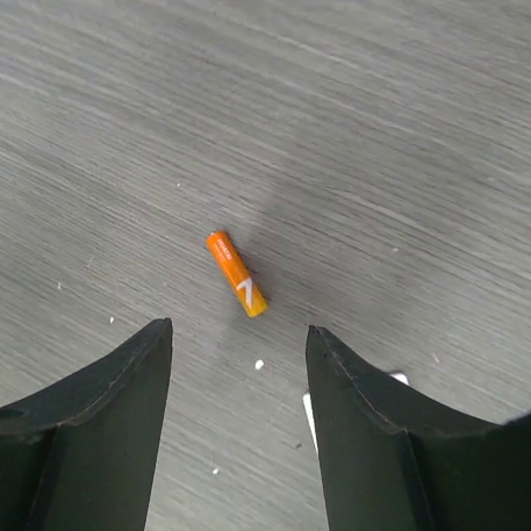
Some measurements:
Input: Where is the orange battery left-right relative to the gripper fingers, and how far?
Output: 0.005m to the right
